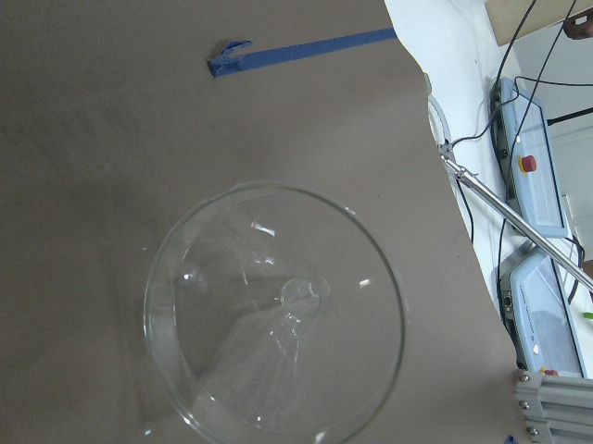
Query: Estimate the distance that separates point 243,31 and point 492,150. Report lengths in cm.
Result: 64 cm
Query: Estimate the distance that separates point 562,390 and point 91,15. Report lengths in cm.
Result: 48 cm
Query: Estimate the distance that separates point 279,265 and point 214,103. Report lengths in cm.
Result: 10 cm
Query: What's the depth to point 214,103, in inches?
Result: 10 in
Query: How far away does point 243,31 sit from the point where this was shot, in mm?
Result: 267 mm
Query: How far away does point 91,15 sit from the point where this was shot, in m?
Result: 0.20 m
